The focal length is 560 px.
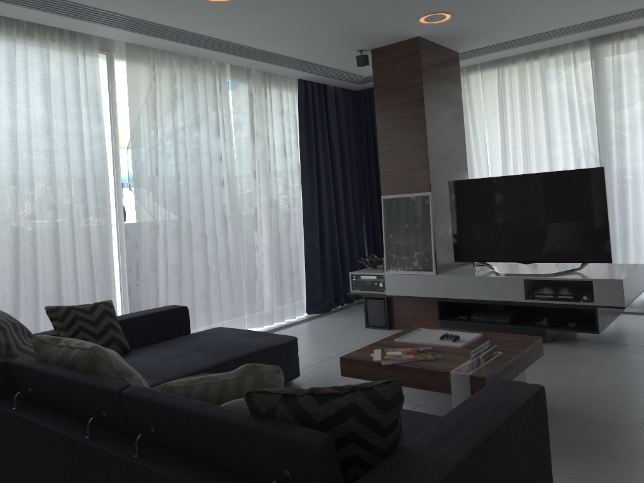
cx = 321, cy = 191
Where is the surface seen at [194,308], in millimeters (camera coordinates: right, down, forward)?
(-1097, 999, 4762)

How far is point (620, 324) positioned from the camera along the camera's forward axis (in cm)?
459

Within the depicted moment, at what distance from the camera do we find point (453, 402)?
2.53 meters

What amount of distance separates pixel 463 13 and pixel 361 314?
3134mm

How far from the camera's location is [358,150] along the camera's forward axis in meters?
6.90

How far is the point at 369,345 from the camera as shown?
123 inches

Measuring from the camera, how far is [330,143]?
6.45 metres

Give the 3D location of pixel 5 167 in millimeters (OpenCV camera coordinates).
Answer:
(-2129, -164, 3743)

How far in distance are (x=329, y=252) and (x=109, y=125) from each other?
2852 mm

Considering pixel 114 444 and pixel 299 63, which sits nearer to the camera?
pixel 114 444

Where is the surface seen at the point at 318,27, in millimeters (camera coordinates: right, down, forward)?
(-27, -1292, 4379)

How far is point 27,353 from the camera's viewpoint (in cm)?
273

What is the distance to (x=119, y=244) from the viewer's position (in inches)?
174

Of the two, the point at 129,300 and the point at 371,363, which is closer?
the point at 371,363

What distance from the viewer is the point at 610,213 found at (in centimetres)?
523

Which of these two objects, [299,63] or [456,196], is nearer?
[456,196]

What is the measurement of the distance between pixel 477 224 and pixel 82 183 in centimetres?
314

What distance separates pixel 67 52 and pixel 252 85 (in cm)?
186

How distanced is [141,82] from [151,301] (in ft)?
5.87

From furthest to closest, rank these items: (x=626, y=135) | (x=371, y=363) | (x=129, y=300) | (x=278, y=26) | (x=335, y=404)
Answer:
(x=626, y=135), (x=129, y=300), (x=278, y=26), (x=371, y=363), (x=335, y=404)

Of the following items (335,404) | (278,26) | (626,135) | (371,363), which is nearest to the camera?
(335,404)

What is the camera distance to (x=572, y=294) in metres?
4.04

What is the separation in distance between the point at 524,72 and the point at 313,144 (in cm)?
233
